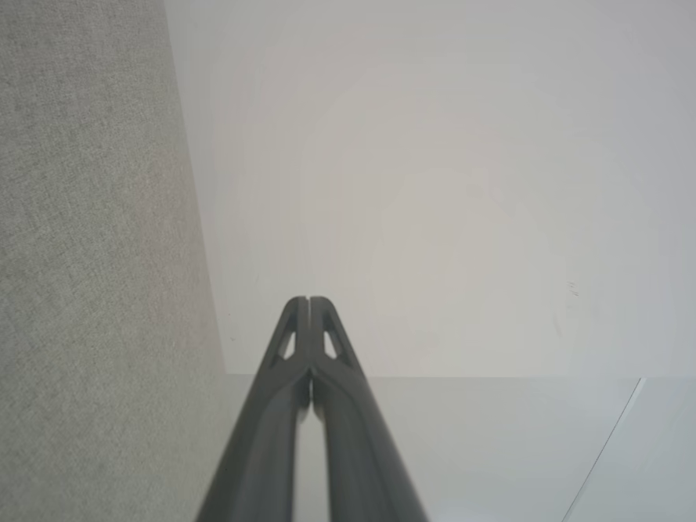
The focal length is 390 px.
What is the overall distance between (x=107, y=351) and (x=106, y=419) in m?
0.042

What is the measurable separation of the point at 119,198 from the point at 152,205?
1.83 inches

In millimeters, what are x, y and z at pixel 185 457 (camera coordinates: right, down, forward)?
(-156, 190, 362)

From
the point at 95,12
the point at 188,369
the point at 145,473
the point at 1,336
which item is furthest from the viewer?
the point at 188,369

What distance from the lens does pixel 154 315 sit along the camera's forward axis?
28.7 cm

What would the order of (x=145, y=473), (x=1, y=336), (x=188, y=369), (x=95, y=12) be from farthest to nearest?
1. (x=188, y=369)
2. (x=145, y=473)
3. (x=95, y=12)
4. (x=1, y=336)

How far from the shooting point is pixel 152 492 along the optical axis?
0.952 ft

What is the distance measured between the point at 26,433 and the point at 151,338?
0.395ft

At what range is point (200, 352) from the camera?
1.322ft

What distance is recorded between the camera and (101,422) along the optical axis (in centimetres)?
22.0

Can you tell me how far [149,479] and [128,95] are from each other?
0.937 ft

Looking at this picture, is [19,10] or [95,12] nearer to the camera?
[19,10]

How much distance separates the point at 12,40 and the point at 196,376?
12.81 inches

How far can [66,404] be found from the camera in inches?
7.43

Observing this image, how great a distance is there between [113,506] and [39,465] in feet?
0.289

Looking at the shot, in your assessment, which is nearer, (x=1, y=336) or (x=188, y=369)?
(x=1, y=336)

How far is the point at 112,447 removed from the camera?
23.3 centimetres

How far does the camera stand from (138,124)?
25.6cm

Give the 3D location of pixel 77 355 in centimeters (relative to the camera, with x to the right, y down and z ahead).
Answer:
(-14.6, 5.2, 19.6)

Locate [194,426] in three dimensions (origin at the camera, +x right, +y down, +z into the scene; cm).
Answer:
(-15.8, 17.1, 38.7)

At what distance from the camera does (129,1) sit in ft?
0.807

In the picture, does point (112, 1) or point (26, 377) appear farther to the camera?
point (112, 1)

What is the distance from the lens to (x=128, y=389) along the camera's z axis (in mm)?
250
